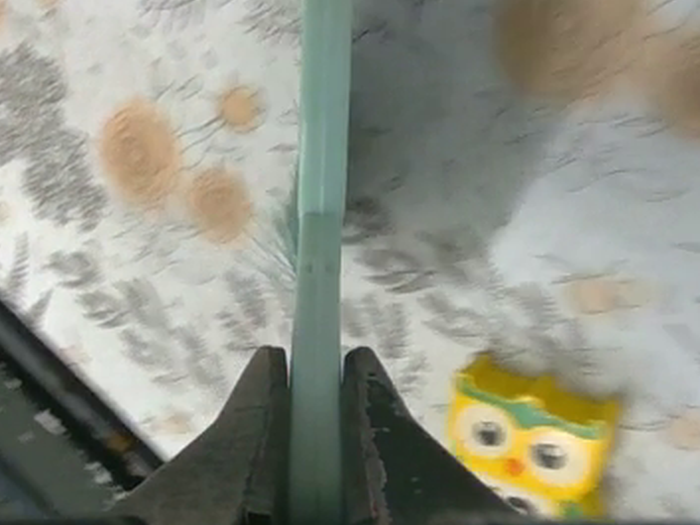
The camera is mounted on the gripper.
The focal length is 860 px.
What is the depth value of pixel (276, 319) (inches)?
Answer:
13
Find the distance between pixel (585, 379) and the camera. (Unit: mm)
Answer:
263
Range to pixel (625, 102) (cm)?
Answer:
24
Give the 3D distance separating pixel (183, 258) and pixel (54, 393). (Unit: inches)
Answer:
5
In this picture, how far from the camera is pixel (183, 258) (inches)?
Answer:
13
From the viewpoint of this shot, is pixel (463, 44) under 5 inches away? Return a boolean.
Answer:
false
